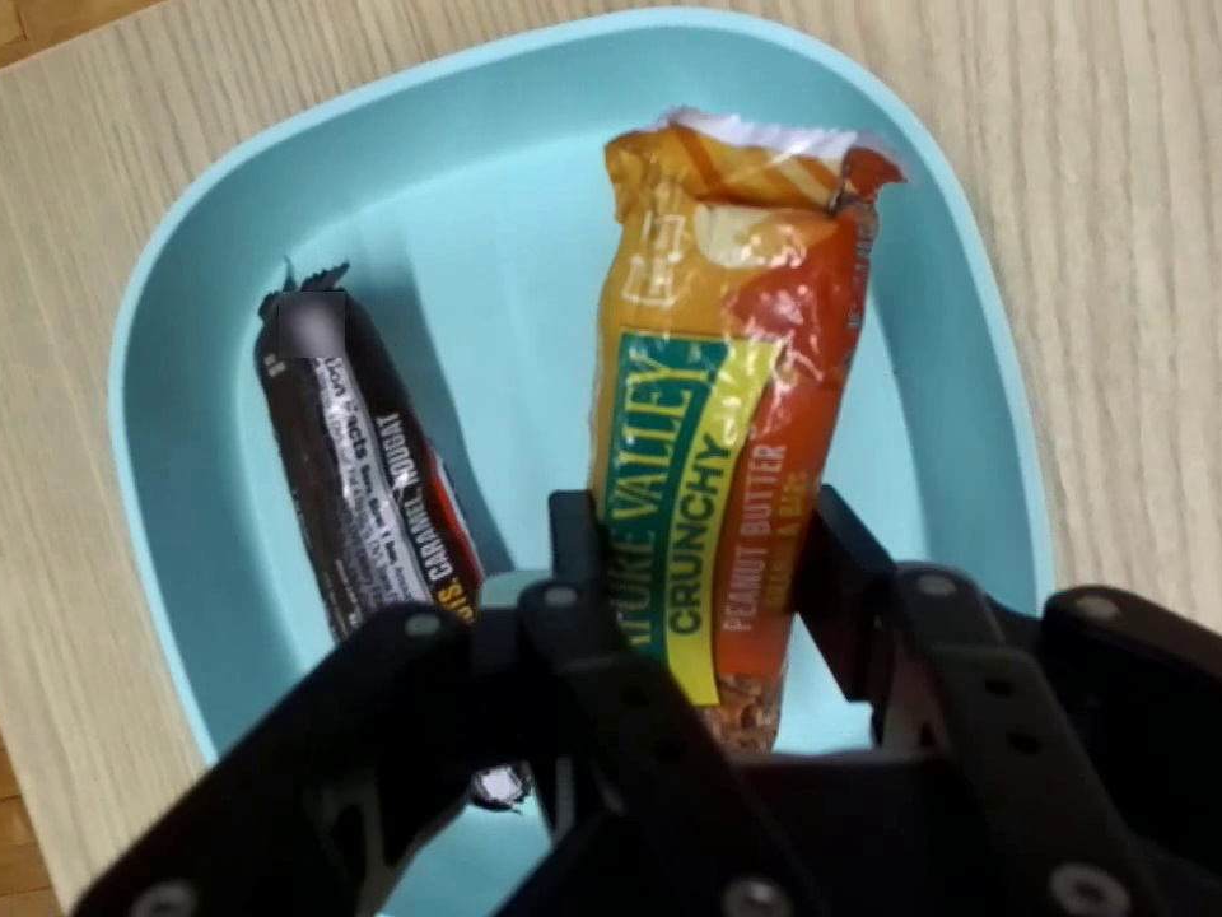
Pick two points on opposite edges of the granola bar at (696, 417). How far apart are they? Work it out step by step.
Actual size: about 3.7 cm
Edge pixels: (596, 395), (828, 448)
Size in the image = sqrt((828 - 596)^2 + (448 - 395)^2) = 238 px
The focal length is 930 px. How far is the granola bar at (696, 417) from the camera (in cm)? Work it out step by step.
Depth = focal length * actual size / size in the image = 930 * 3.7 / 238 = 14.5 cm
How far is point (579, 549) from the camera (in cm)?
14.1
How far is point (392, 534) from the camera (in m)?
0.200
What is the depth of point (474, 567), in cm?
20.9
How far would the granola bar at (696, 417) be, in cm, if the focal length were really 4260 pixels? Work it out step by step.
Depth = focal length * actual size / size in the image = 4260 * 3.7 / 238 = 66.2 cm
